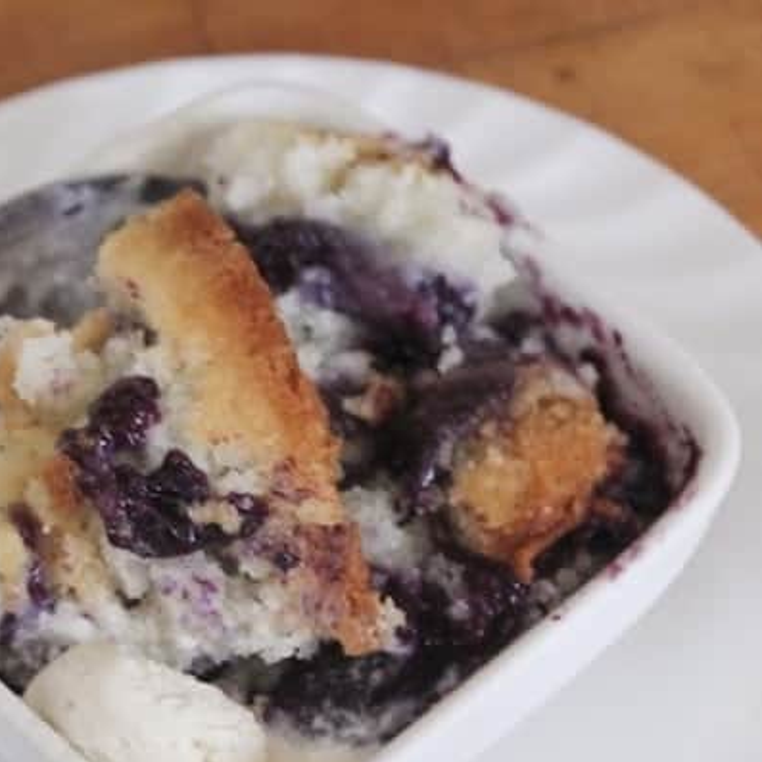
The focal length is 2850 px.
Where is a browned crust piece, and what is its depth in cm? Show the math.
Position in the image: (246, 386)
Edges: (154, 210), (377, 643)
Size in the image = sqrt((377 - 154)^2 + (643 - 210)^2) = 487 px
True size ≈ 6.2 cm
Depth = focal length * true size / size in the image = 2850 * 6.2 / 487 = 36.3 cm
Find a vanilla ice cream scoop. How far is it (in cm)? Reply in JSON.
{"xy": [156, 734], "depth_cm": 34.8}
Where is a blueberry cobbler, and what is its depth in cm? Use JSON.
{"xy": [283, 455], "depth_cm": 35.8}
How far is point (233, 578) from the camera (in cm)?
36.1
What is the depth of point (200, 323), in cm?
36.7
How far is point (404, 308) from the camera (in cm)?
38.9
